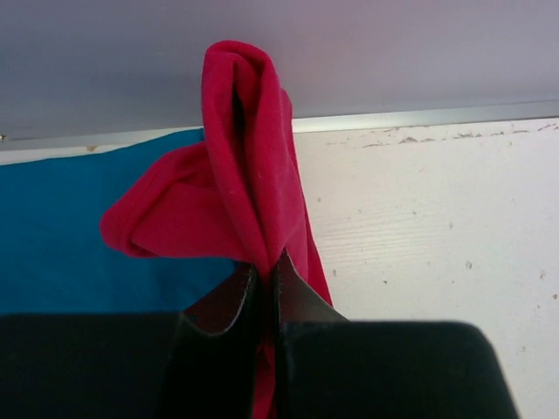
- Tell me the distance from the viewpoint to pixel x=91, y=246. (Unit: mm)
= 299
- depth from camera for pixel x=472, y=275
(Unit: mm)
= 366
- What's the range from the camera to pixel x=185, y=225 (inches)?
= 6.1
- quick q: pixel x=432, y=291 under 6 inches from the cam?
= no
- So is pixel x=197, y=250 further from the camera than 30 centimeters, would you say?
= no
